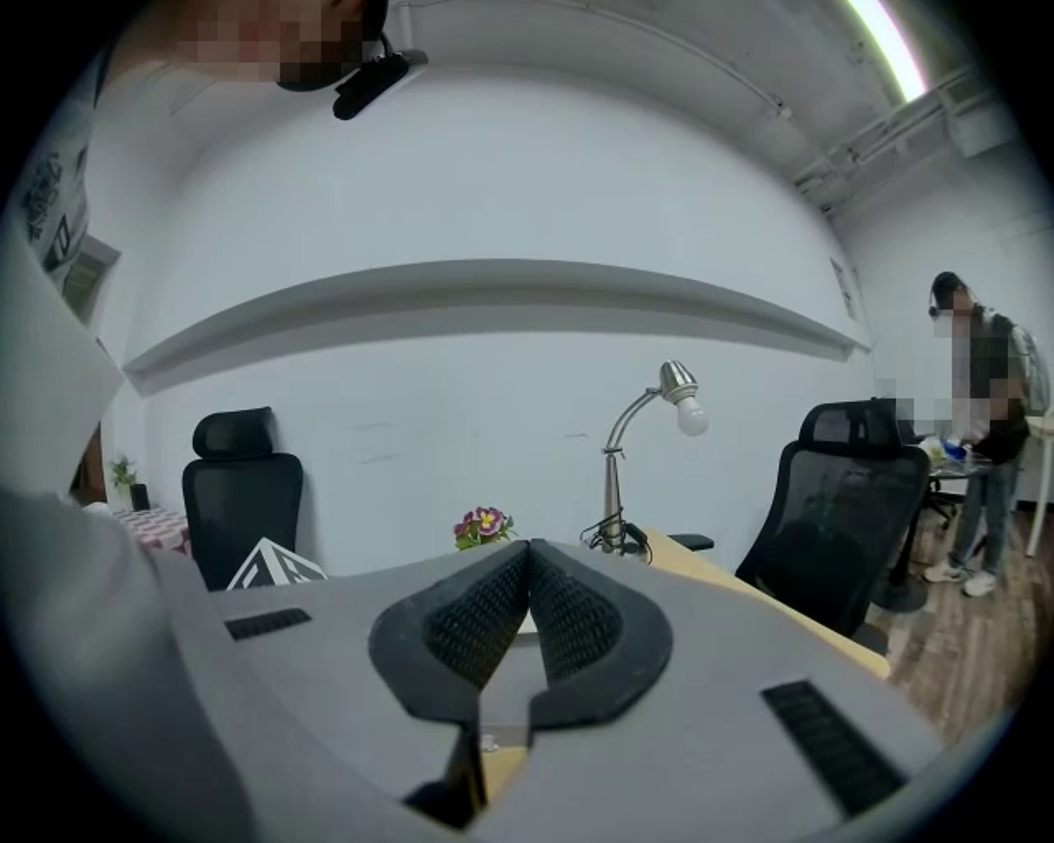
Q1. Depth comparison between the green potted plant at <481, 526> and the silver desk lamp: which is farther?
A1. The green potted plant is deeper.

